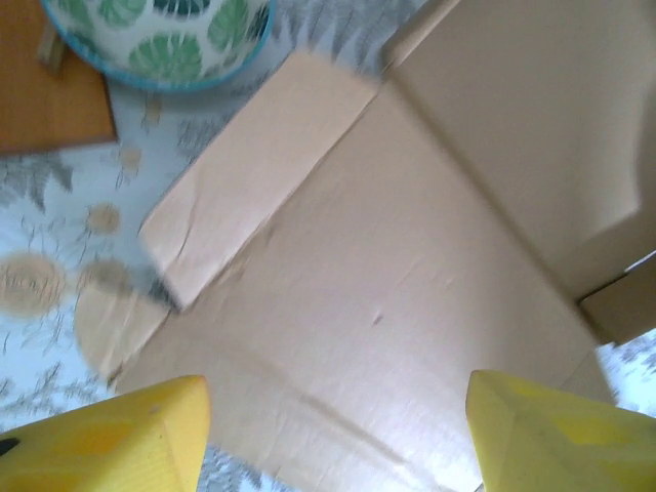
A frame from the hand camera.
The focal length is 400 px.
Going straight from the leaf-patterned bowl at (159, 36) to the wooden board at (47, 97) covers 8 cm.
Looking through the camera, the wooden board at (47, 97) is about 23 cm away.
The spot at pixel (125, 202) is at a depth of 26 cm.
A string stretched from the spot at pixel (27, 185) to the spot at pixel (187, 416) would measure 24 cm.
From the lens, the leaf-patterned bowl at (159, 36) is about 26 cm away.
